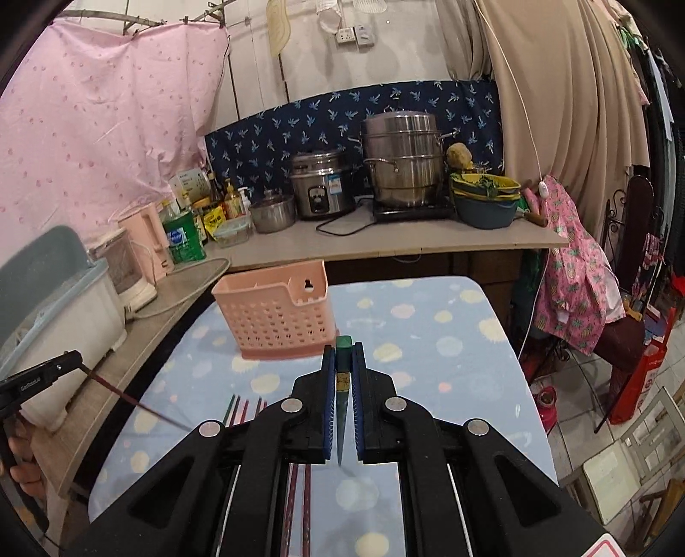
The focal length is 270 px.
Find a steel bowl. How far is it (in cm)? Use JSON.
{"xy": [273, 212], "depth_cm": 94.1}
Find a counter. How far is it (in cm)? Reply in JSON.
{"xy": [364, 244], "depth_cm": 74.6}
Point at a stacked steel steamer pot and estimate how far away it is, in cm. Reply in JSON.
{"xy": [403, 159], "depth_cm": 73.9}
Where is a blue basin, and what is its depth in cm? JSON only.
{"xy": [485, 205], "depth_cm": 67.1}
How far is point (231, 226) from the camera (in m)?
0.93
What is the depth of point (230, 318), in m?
0.42
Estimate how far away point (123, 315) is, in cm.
45.2
